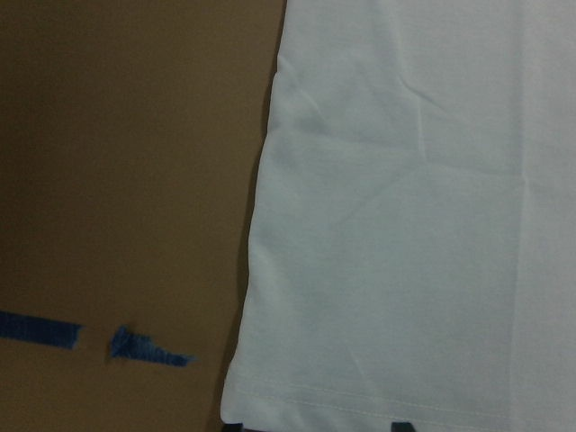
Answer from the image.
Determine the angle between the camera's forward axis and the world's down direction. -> 14 deg
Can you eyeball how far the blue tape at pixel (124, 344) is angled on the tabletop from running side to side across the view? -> 23 deg
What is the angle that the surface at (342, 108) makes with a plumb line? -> 90 deg
